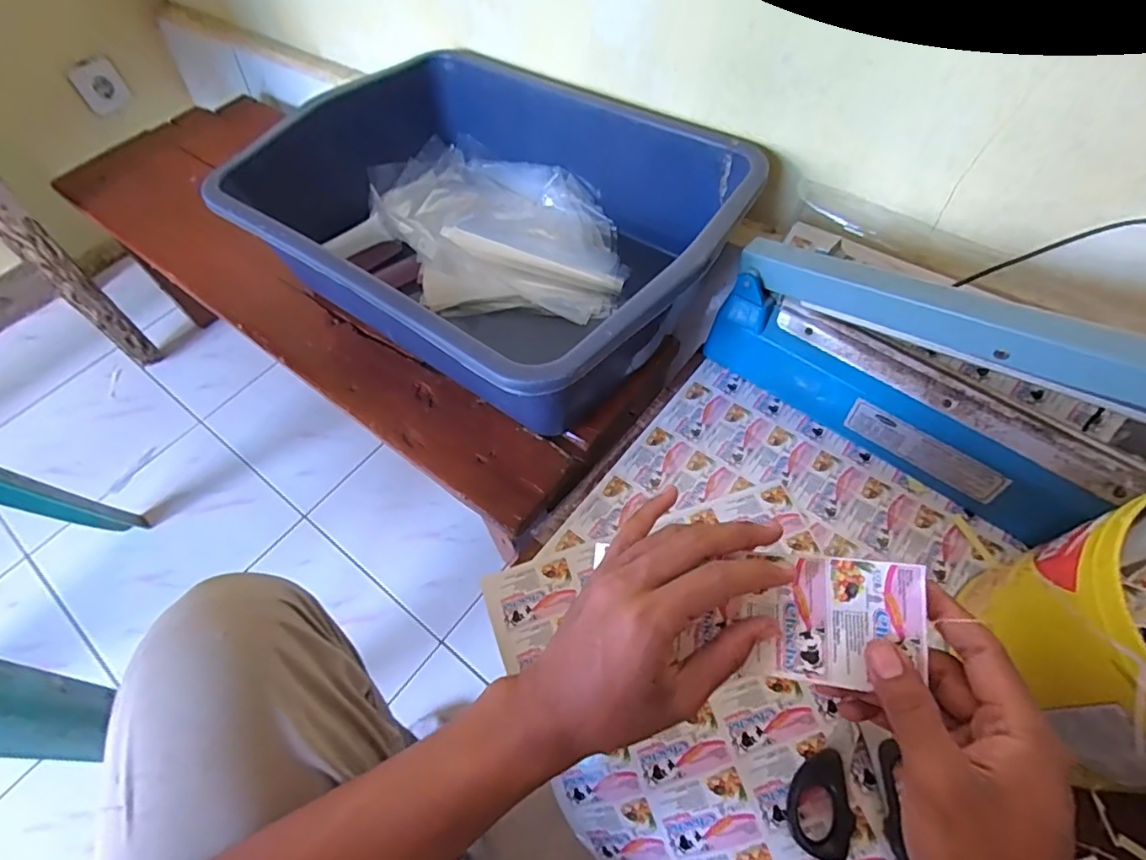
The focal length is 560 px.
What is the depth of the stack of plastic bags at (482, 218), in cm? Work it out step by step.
Edges: (376, 230), (616, 230)
Physical size ≈ 29.3 cm
Size in pixels = 616 − 376 = 240 px
Distance from the camera = focal length × physical size ÷ size in pixels = 560 × 29.3 ÷ 240 = 68.4 cm
